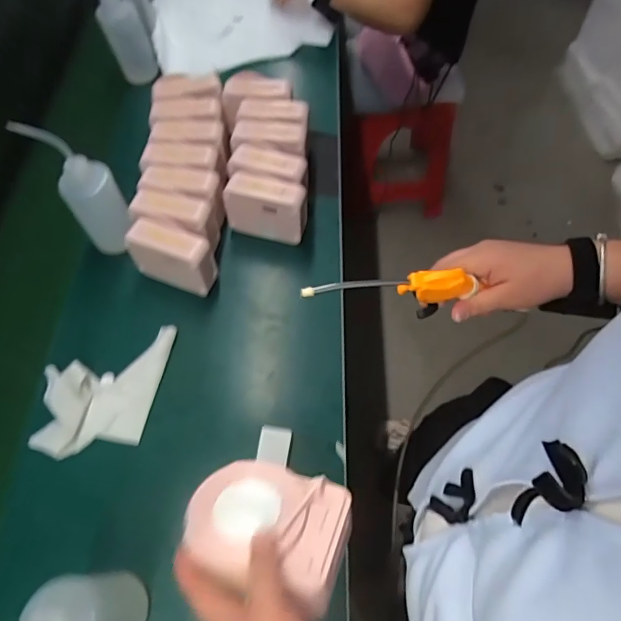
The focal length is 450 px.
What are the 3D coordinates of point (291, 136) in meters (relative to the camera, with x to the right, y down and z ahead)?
(-0.031, -0.286, 0.741)

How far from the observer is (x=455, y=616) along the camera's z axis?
29.9 cm

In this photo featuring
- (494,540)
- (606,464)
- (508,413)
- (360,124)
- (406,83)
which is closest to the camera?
(606,464)

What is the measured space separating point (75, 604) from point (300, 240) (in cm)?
53.6

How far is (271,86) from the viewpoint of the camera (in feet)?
2.590

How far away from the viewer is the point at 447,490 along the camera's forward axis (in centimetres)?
32.4

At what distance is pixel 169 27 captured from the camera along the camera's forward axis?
3.867 ft

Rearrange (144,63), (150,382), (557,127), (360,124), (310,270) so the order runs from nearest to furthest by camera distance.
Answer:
(150,382) → (310,270) → (144,63) → (360,124) → (557,127)

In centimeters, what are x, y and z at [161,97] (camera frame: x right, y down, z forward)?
(-26.2, -37.4, 78.5)

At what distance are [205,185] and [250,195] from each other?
0.073 m

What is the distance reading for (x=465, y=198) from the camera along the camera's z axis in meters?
1.629

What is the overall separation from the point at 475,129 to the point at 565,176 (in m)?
0.409

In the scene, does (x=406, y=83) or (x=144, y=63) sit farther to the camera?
(x=406, y=83)

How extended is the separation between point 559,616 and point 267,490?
0.268m

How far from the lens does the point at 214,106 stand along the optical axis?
0.781 metres

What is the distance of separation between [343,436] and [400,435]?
0.652 metres

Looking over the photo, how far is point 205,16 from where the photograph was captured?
1.159m

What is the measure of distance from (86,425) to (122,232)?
28.3 centimetres

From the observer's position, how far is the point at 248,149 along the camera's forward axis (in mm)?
721

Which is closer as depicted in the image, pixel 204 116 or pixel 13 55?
pixel 204 116

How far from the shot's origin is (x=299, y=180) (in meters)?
0.700

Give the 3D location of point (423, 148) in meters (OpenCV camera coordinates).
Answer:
(0.371, -0.534, 1.499)

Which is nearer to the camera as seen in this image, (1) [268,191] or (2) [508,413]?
(2) [508,413]
